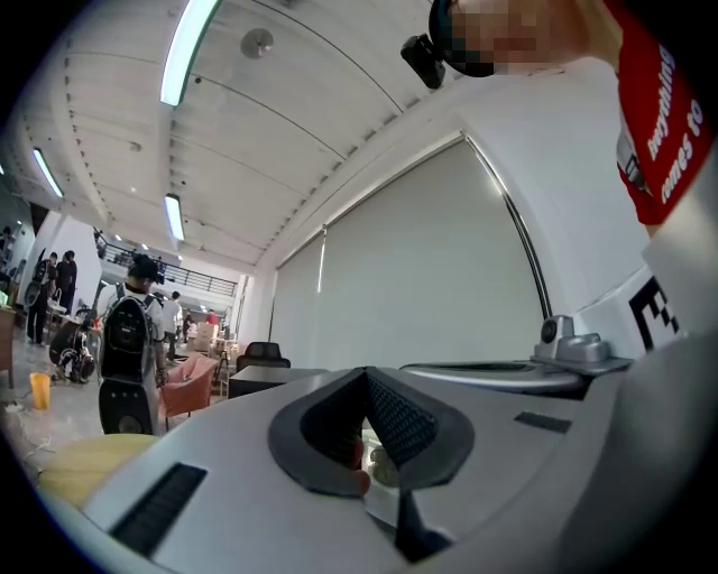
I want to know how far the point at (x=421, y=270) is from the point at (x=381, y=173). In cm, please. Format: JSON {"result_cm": 103.3}
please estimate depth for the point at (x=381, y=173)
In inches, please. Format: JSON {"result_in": 55.8}
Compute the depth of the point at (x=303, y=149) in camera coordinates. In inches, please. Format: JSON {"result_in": 55.3}
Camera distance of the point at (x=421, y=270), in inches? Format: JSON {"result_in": 41.9}
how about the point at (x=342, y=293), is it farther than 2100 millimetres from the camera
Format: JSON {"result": false}
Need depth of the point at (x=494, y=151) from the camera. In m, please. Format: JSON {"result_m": 0.747}
